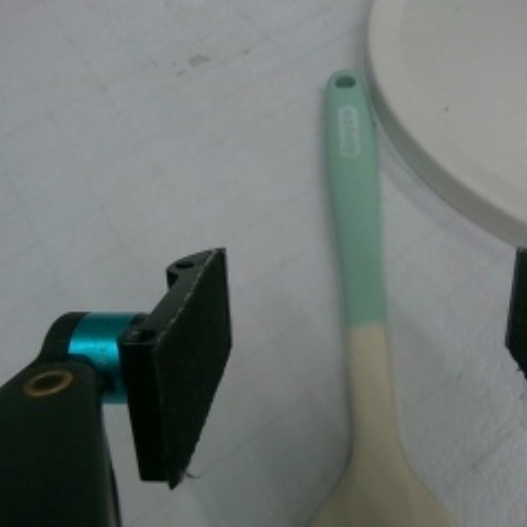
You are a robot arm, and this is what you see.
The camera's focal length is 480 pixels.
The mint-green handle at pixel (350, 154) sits 167 mm from the camera.
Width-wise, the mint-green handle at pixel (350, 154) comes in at 16 mm.
